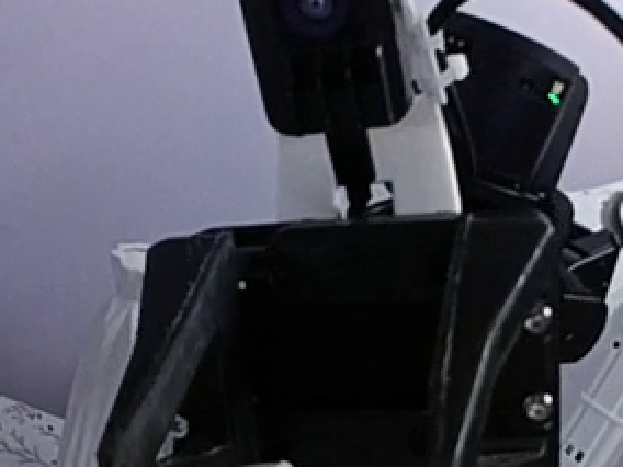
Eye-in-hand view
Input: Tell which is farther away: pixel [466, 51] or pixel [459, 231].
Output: Pixel [466, 51]
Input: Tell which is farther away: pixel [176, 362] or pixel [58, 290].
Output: Pixel [58, 290]
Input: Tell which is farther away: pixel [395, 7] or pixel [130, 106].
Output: Pixel [130, 106]
